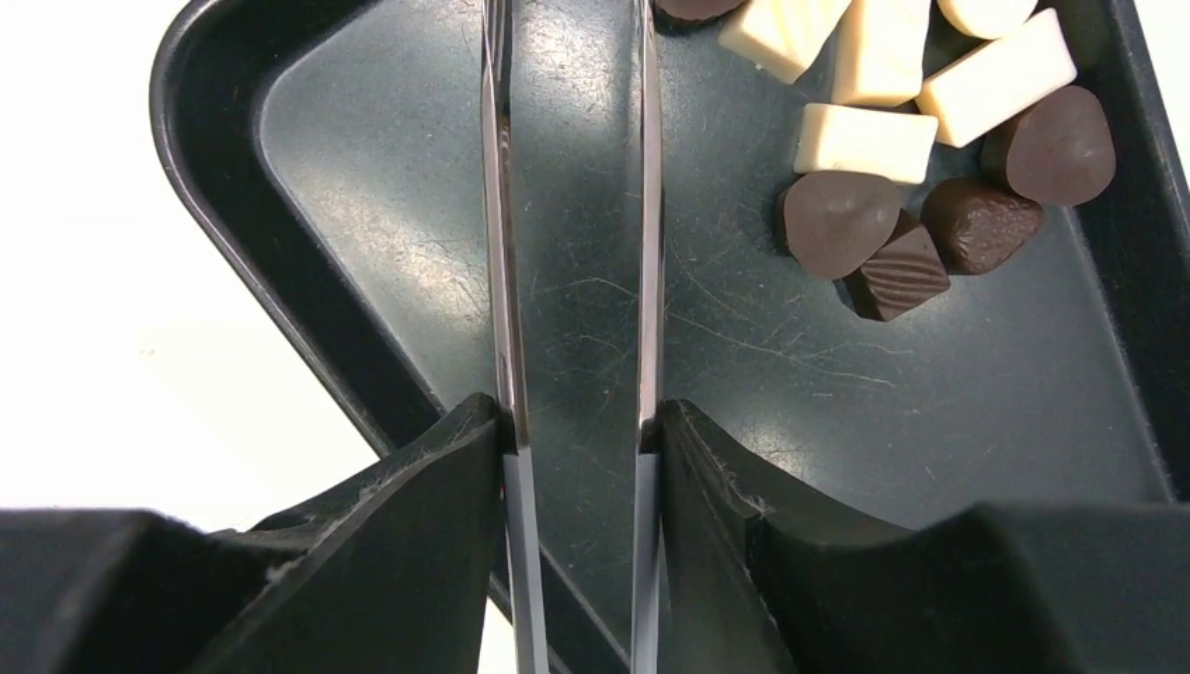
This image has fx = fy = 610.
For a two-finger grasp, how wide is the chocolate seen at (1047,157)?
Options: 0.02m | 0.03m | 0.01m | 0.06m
0.03m
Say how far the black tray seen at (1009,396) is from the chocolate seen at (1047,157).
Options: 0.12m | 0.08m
0.08m
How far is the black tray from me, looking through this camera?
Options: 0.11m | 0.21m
0.21m
